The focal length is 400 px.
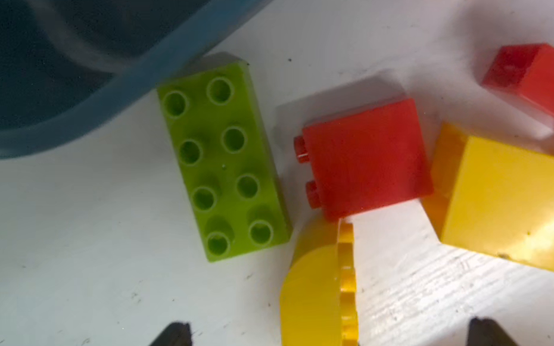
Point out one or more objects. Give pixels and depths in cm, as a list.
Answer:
- rounded yellow brick (317, 338): 12.9 cm

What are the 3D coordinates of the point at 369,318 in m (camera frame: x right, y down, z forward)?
(0.037, 0.053, 0.162)

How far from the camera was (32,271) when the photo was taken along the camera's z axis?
0.593 ft

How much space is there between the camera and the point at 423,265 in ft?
0.500

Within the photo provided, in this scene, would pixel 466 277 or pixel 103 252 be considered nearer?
pixel 466 277

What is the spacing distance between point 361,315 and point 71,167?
12.3 cm

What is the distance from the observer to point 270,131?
0.492 ft

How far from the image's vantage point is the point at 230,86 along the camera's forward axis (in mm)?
139

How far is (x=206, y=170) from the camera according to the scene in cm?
14.9

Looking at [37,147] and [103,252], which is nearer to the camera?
[37,147]

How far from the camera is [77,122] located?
0.089 m

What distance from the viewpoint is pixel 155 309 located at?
0.578 ft

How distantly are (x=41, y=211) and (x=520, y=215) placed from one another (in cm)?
17.3

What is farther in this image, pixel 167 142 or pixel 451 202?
pixel 167 142

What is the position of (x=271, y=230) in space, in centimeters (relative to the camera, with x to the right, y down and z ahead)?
(-0.1, 1.8, 14.8)

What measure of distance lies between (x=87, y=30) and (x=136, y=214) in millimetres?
66

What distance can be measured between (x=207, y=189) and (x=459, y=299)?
103 mm

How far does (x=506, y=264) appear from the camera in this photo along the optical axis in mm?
147
